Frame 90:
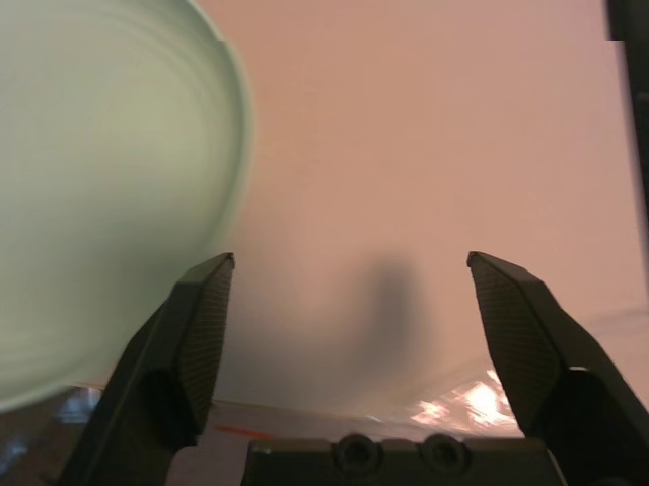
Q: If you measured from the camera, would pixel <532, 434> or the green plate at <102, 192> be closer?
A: pixel <532, 434>
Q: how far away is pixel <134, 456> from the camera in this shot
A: 7.1 cm
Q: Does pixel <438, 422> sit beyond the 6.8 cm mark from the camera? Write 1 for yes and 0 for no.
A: 1
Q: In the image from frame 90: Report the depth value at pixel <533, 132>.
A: 19.2 cm
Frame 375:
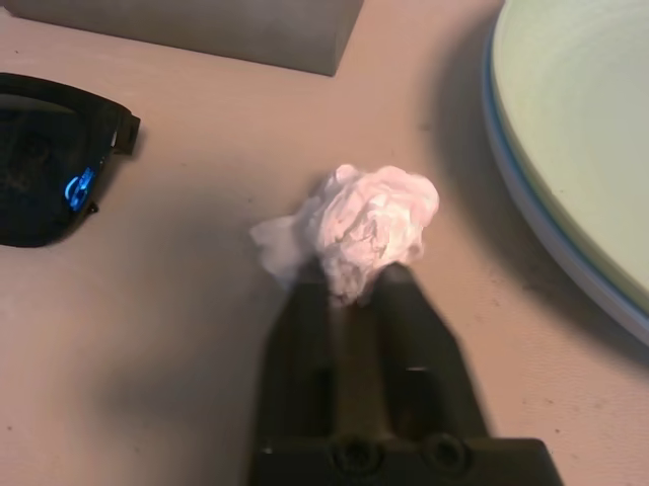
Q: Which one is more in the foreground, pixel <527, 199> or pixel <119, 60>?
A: pixel <527, 199>
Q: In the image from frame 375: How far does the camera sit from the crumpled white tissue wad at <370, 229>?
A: 10.1 cm
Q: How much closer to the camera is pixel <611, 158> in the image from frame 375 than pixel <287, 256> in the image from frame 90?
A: 3.7 cm
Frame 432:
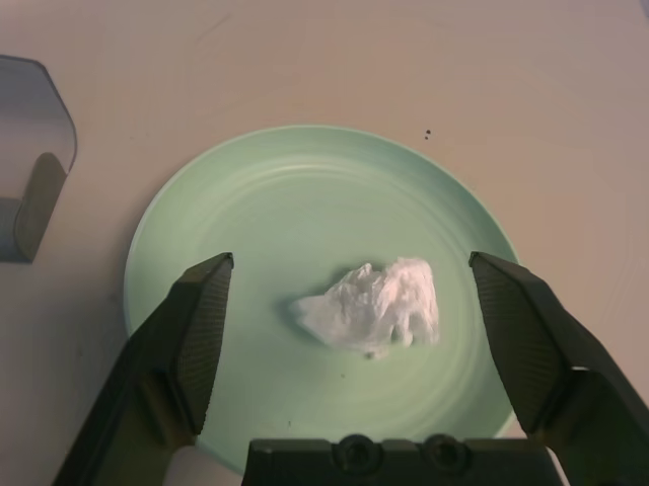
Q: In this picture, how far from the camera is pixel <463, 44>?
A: 38.3 cm
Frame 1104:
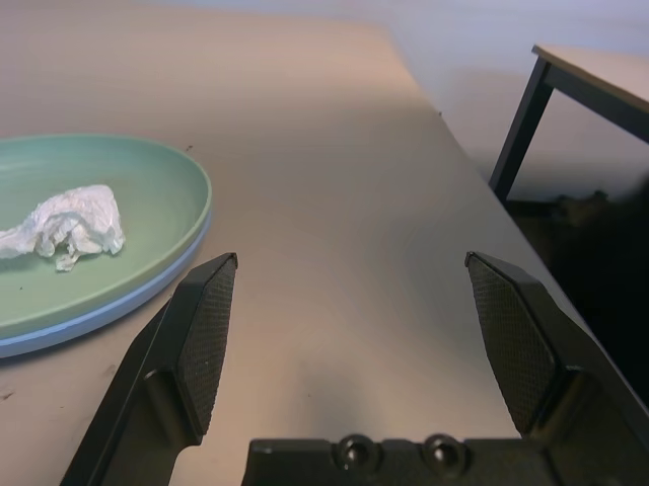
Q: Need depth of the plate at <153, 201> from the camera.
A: 28.7 cm
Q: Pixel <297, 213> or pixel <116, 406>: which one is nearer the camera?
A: pixel <116, 406>
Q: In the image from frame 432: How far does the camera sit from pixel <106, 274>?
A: 20.1 cm
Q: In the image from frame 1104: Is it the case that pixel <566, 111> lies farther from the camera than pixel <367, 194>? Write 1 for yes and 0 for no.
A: 1
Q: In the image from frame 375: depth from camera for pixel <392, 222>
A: 10.2 cm
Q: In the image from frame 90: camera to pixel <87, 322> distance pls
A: 15.7 cm
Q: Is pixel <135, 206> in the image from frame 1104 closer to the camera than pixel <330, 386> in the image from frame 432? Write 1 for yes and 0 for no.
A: 0
